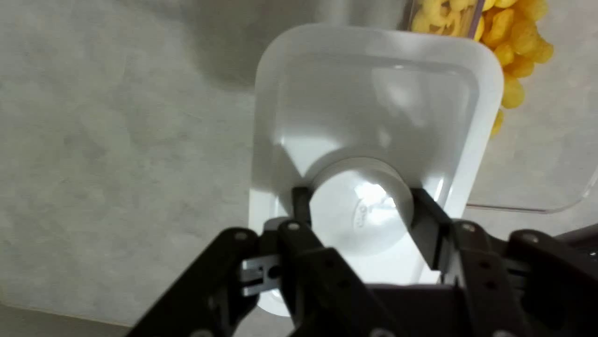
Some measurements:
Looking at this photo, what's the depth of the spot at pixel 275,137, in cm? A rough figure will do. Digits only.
17
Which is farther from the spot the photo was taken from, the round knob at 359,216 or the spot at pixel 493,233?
spot at pixel 493,233
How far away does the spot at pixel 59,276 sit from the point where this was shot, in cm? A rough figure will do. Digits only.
50
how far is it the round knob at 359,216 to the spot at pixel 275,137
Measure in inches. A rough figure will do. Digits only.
2
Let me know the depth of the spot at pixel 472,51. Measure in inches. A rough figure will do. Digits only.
6
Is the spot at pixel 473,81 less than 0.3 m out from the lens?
Yes.
